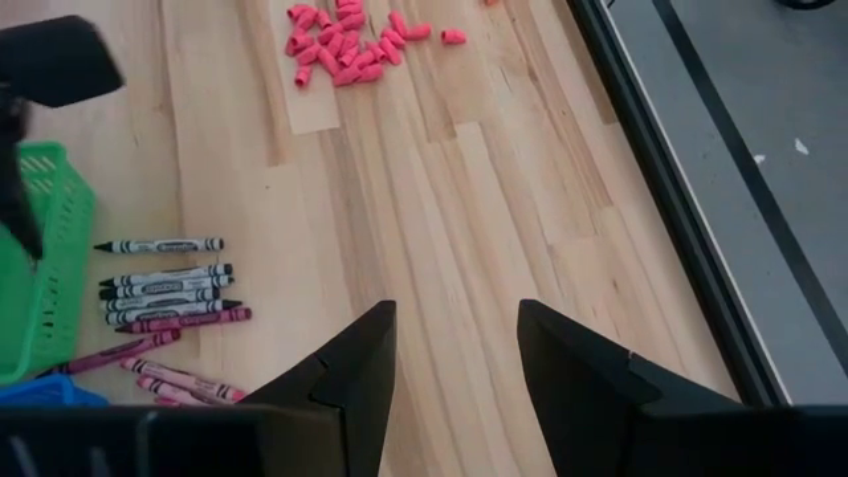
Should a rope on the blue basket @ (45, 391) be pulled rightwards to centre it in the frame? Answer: yes
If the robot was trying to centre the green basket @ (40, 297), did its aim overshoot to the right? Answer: yes
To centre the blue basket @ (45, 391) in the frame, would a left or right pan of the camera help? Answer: left
